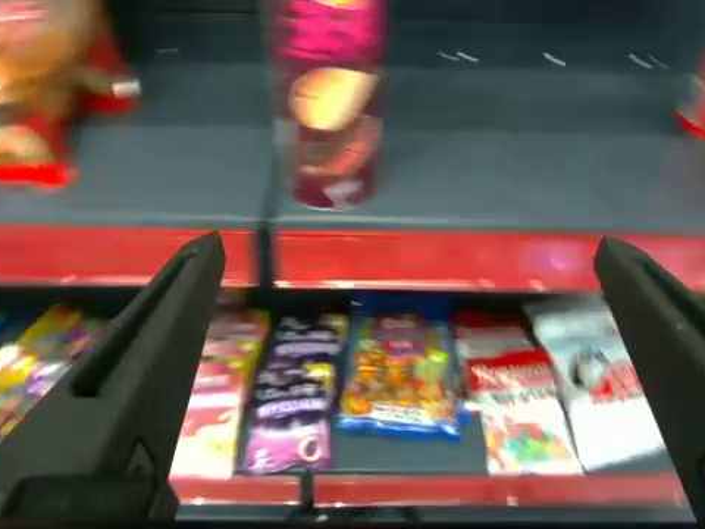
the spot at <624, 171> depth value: 15.2 in.
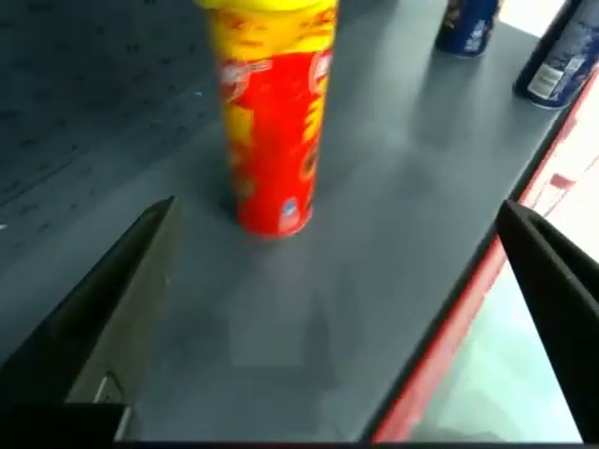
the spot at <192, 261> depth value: 13.4 in.
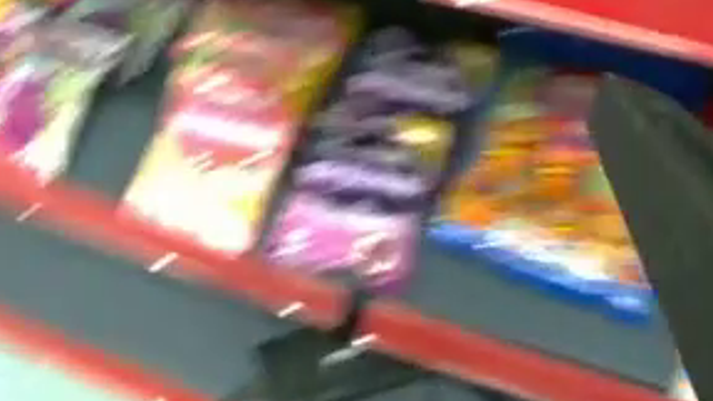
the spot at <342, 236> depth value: 26.1 in.
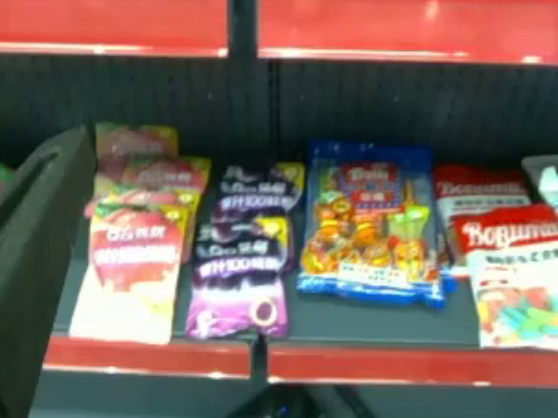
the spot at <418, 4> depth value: 13.6 in.
